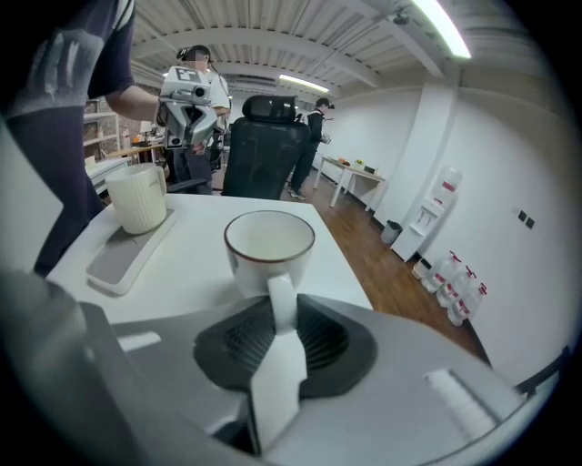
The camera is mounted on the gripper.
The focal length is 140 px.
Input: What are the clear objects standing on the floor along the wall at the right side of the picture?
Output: They are large clear plastic bottles or jugs.
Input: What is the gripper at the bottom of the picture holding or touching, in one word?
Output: Cup
Input: Can you measure point (288, 118) to the chair near (265, 146) in cm? Format: JSON
Output: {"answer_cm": 17.5}
Input: Is the chair near (265, 146) nearer than 90cm to the camera or not? Format: JSON
Output: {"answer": true}
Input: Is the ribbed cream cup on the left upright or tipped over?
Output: The ribbed cream cup is standing upright.
